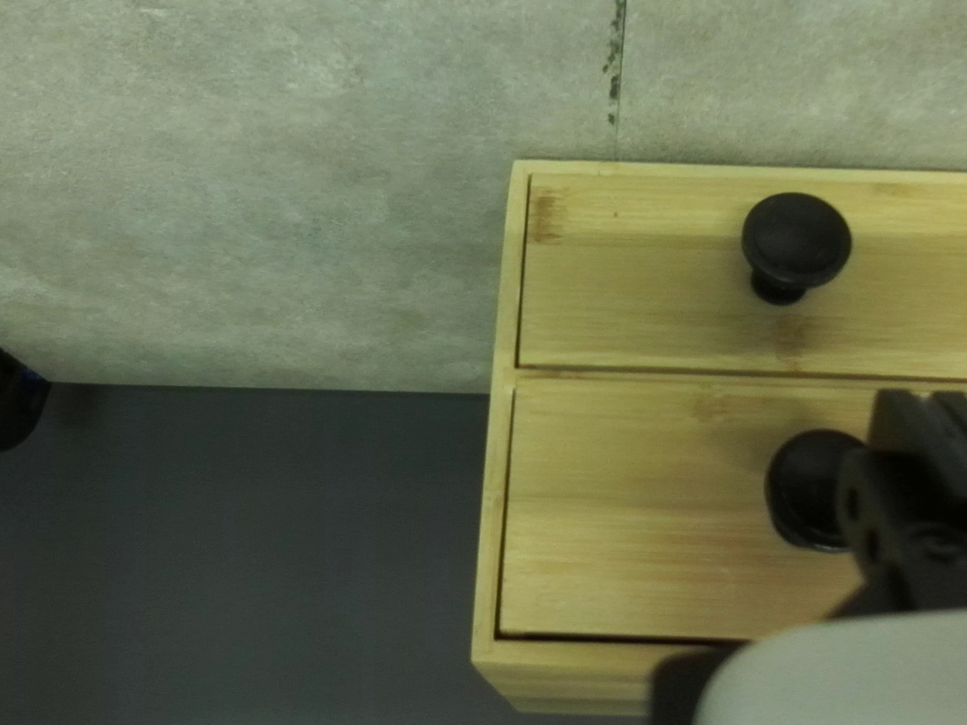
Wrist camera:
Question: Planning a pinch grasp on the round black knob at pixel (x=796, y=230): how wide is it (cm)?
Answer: Around 3.1 cm across.

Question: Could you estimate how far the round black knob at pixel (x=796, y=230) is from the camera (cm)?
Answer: It's 22.9 cm away.

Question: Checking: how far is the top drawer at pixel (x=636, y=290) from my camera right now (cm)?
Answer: About 24.4 cm from the camera.

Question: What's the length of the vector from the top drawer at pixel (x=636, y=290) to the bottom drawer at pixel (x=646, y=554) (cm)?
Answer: Estimated: 7.9 cm.

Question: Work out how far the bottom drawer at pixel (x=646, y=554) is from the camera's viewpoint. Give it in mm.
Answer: The camera is 215 mm from the bottom drawer at pixel (x=646, y=554).

